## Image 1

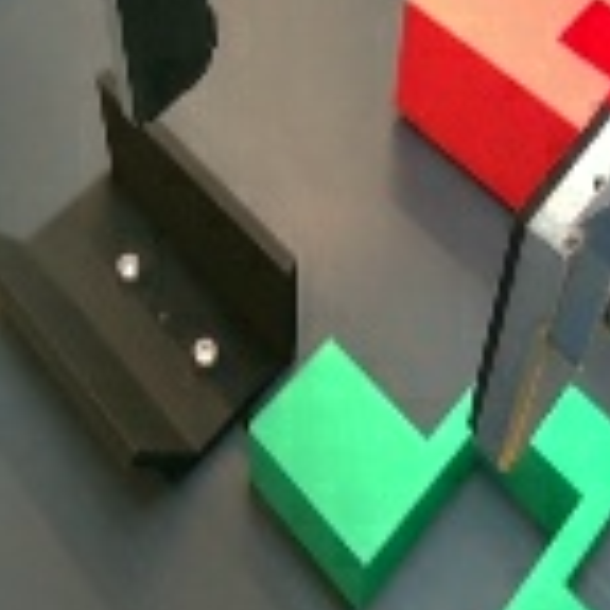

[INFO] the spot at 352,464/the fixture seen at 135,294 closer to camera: the spot at 352,464
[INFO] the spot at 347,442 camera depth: 31 centimetres
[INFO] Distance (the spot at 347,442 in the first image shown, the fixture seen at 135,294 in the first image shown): 12 centimetres
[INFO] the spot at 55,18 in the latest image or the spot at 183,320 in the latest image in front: the spot at 183,320 in the latest image
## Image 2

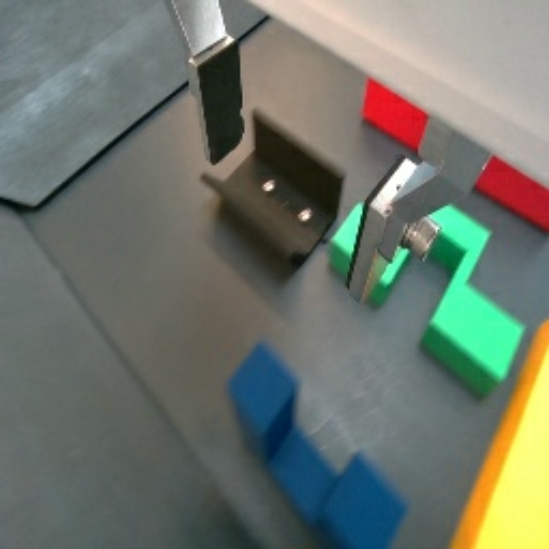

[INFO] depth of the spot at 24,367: 24 centimetres
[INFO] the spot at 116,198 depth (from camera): 39 centimetres
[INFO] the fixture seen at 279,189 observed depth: 37 centimetres
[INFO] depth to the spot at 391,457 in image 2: 26 centimetres
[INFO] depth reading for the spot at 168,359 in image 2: 30 centimetres
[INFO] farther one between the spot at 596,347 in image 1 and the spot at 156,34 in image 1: the spot at 596,347 in image 1
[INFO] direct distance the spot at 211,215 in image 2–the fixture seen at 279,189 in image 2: 8 centimetres
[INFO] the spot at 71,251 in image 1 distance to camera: 37 centimetres
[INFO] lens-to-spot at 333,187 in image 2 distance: 34 centimetres
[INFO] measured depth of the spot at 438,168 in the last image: 9 centimetres
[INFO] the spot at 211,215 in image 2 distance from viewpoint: 37 centimetres
